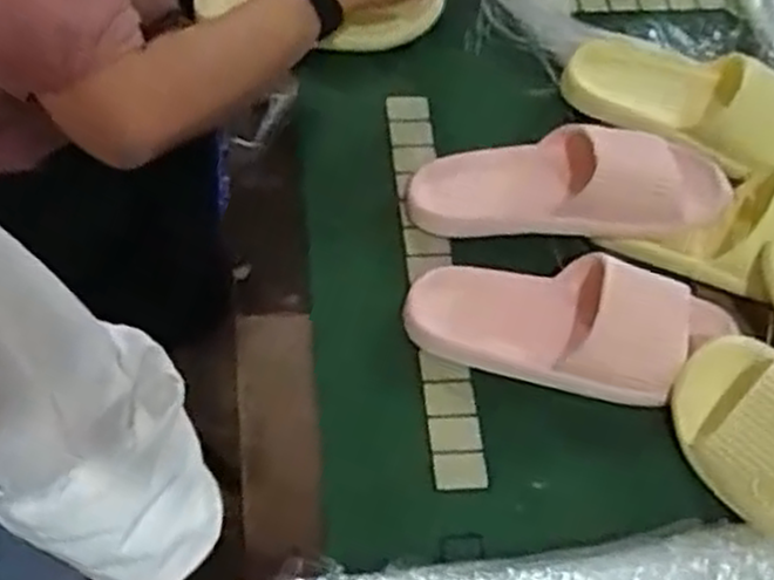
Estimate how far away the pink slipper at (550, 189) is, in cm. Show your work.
Edges: (406, 191), (732, 191)
Physical size across the line of sight ≈ 27.9 cm
Size in pixels = 732 - 406 = 326 px
Focal length ≈ 900 px
Distance = focal length · physical size / size in pixels = 900 · 27.9 / 326 = 77.0 cm
